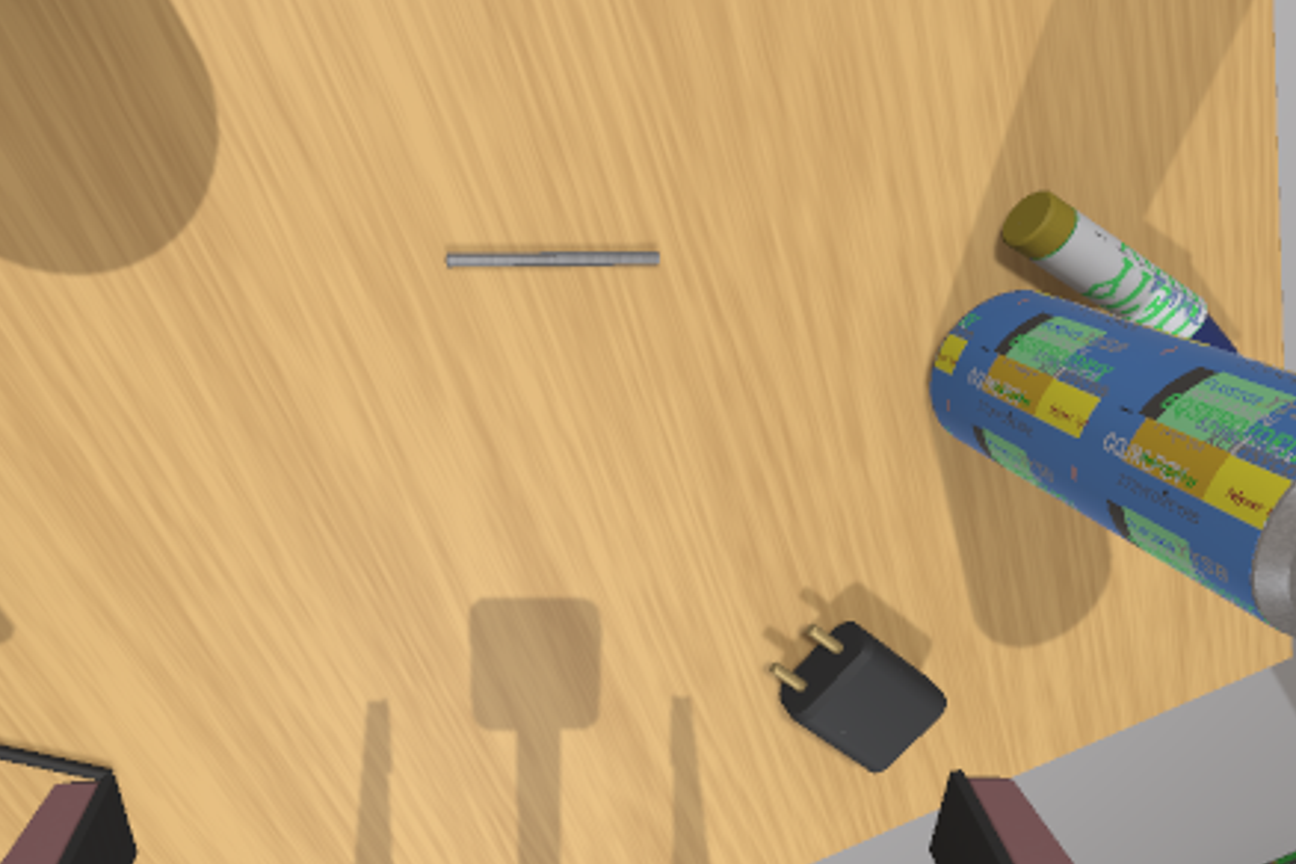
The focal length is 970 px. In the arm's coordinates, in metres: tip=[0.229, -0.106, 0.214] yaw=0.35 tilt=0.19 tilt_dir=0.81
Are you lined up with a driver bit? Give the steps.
Driver bit: pixel (551, 258)
Going straight down, the gripper lands at: (411, 350)
Error right in the picture ~ 0.042 m
Error up in the picture ~ 0.026 m
Picture right, in the arm's axes = (cos(yaw), sin(yaw)) = (cos(0.35), sin(0.35)) = (0.939, 0.343)
Picture up, in the arm's axes = (-sin(yaw), cos(yaw)) = (-0.343, 0.939)
Move = error right * picture right + error up * picture up = 0.042 * (0.939, 0.343) + 0.026 * (-0.343, 0.939) = (0.031, 0.039) m
Target = tip + move = (0.229, -0.106) + (0.031, 0.039) = (0.260, -0.067) m
Distance to move = sqrt(0.031**2 + 0.039**2) = 0.050 m
Lined up (within 0.02 m)? 0.050 >= 0.02, so no
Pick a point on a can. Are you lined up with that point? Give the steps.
Can: pixel (1211, 460)
Going straight down, the gripper lands at: (411, 350)
Error right in the picture ~ 0.170 m
Error up in the picture ~ -0.006 m
Picture right, in the arm's axes = (cos(yaw), sin(yaw)) = (cos(0.35), sin(0.35)) = (0.939, 0.343)
Picture up, in the arm's axes = (-sin(yaw), cos(yaw)) = (-0.343, 0.939)
Move = error right * picture right + error up * picture up = 0.170 * (0.939, 0.343) + (-0.006) * (-0.343, 0.939) = (0.162, 0.053) m
Target = tip + move = (0.229, -0.106) + (0.162, 0.053) = (0.391, -0.053) m
Distance to move = sqrt(0.162**2 + 0.053**2) = 0.170 m
Lined up (within 0.02 m)? 0.170 >= 0.02, so no
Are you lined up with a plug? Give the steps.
Plug: pixel (859, 696)
Going straight down, the gripper lands at: (411, 350)
Error right in the picture ~ 0.149 m
Error up in the picture ~ -0.128 m
Picture right, in the arm's axes = (cos(yaw), sin(yaw)) = (cos(0.35), sin(0.35)) = (0.939, 0.343)
Picture up, in the arm's axes = (-sin(yaw), cos(yaw)) = (-0.343, 0.939)
Move = error right * picture right + error up * picture up = 0.149 * (0.939, 0.343) + (-0.128) * (-0.343, 0.939) = (0.184, -0.069) m
Target = tip + move = (0.229, -0.106) + (0.184, -0.069) = (0.413, -0.175) m
Distance to move = sqrt(0.184**2 + (-0.069)**2) = 0.197 m
Lined up (within 0.02 m)? 0.197 >= 0.02, so no
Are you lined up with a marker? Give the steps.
Marker: pixel (1108, 270)
Going straight down, the gripper lands at: (411, 350)
Error right in the picture ~ 0.213 m
Error up in the picture ~ 0.017 m
Picture right, in the arm's axes = (cos(yaw), sin(yaw)) = (cos(0.35), sin(0.35)) = (0.939, 0.343)
Picture up, in the arm's axes = (-sin(yaw), cos(yaw)) = (-0.343, 0.939)
Move = error right * picture right + error up * picture up = 0.213 * (0.939, 0.343) + 0.017 * (-0.343, 0.939) = (0.194, 0.089) m
Target = tip + move = (0.229, -0.106) + (0.194, 0.089) = (0.423, -0.017) m
Distance to move = sqrt(0.194**2 + 0.089**2) = 0.213 m
Lined up (within 0.02 m)? 0.213 >= 0.02, so no
